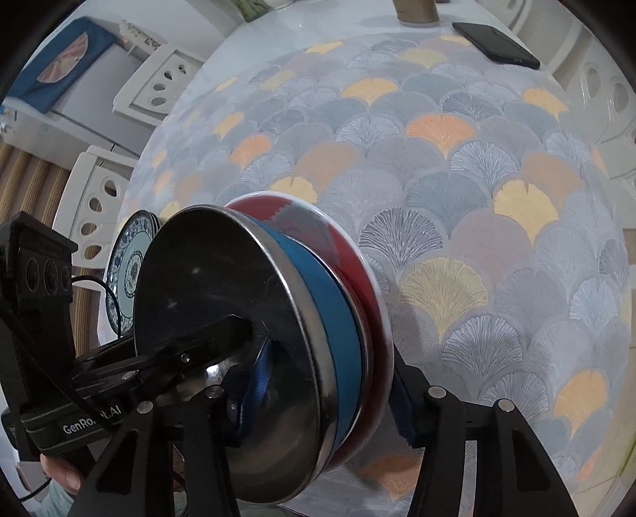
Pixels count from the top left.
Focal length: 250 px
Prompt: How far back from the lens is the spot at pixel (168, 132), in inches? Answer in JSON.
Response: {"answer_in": 14.0}

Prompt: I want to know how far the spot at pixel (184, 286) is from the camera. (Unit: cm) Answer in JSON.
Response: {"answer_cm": 11.4}

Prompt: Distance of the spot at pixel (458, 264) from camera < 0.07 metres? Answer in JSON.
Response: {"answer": false}

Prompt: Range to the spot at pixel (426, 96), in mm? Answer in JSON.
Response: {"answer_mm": 163}

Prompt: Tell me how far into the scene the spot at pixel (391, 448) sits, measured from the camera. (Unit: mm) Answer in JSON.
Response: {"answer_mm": 130}

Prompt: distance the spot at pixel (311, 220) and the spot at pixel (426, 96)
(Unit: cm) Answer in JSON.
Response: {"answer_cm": 18.9}

